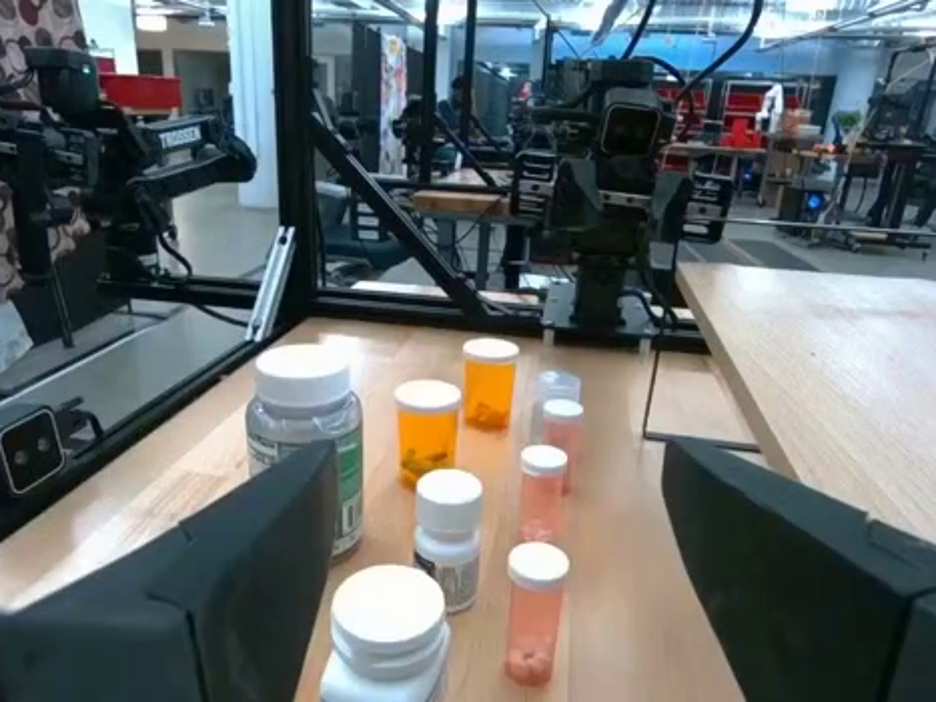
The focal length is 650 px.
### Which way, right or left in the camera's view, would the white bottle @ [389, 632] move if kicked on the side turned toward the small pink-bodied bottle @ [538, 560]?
left

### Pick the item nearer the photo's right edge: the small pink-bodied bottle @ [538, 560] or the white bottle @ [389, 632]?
the small pink-bodied bottle

